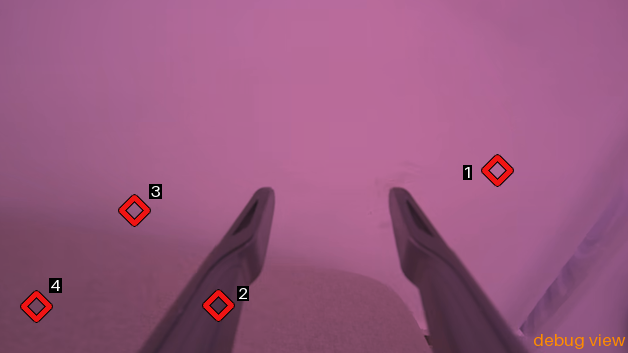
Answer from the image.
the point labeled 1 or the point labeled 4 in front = the point labeled 4
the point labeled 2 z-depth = 0.07 m
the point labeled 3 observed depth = 0.57 m
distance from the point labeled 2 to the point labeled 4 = 0.36 m
